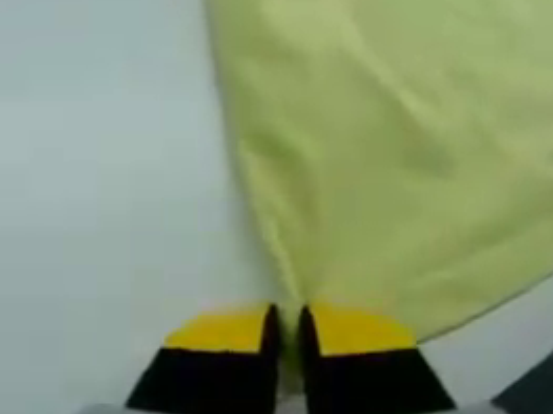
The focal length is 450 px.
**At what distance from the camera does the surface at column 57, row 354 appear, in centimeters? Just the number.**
11.3

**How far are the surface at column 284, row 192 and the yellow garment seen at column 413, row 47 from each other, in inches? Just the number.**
3.5

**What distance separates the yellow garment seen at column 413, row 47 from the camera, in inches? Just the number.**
6.9

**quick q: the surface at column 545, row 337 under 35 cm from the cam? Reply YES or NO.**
YES

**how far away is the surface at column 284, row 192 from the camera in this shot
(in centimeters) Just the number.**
14.3

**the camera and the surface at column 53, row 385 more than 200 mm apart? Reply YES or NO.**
NO

